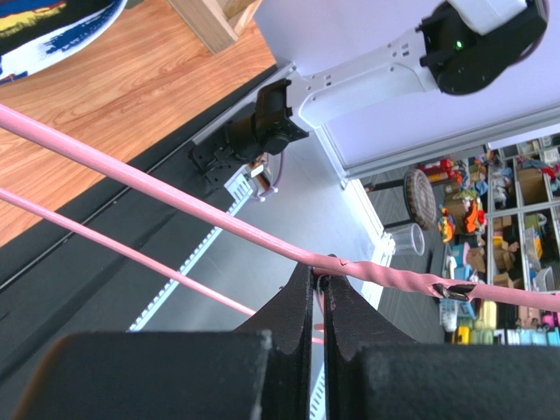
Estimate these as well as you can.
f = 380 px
In the real scene, point x=9, y=252 and point x=223, y=291 are separated by 26.2 centimetres, point to point.
The segment joining point x=559, y=158 and point x=513, y=29 has a length of 565.7 centimetres.
From the lens, point x=163, y=259 is about 49.8 centimetres away.
Point x=496, y=272 lies at roughly 399.0 centimetres from the camera.
Looking through the camera, point x=223, y=291 is about 56.4 centimetres away.
Going straight from point x=496, y=272 to point x=163, y=259 covers 438.8 centimetres.
The camera's distance to point x=9, y=252 comes out to 38.2 centimetres.
